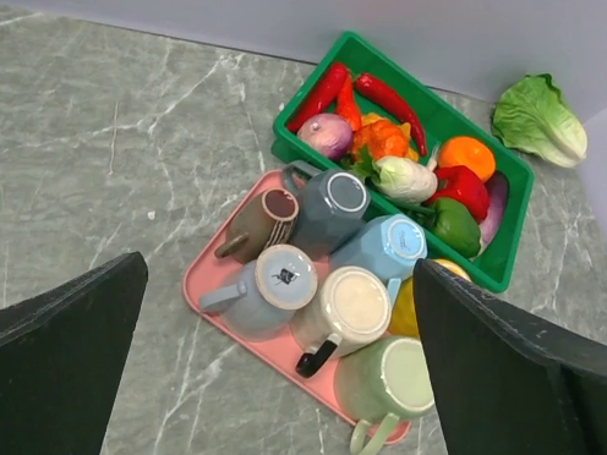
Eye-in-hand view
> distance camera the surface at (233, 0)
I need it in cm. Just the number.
61.8
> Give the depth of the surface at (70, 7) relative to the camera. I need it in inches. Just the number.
23.3
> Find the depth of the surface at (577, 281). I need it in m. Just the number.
0.783
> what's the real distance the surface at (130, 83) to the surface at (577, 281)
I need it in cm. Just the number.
74.1
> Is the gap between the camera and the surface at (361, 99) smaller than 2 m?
yes
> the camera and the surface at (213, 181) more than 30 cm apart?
yes
